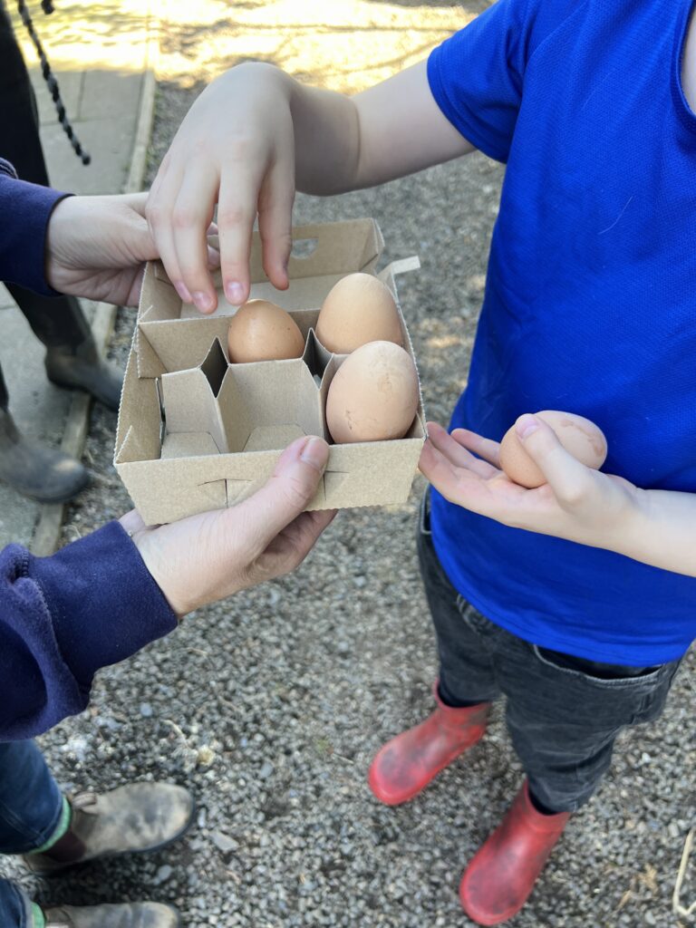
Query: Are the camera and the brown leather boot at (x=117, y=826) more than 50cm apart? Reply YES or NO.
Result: YES
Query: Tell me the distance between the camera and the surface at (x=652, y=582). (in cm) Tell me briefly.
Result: Maybe 71.1cm.
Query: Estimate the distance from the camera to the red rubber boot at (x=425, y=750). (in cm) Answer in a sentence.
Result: That's 105.4cm.
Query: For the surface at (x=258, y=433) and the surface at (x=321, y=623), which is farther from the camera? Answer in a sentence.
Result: My answer is the surface at (x=321, y=623).
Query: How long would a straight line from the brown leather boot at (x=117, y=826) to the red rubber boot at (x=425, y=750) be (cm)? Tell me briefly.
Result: Somewhere around 32.2cm.
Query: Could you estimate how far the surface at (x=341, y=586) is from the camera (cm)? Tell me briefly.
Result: Roughly 126.8cm from the viewpoint.
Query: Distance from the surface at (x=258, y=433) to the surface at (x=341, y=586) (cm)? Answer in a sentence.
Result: I get 54.8cm.
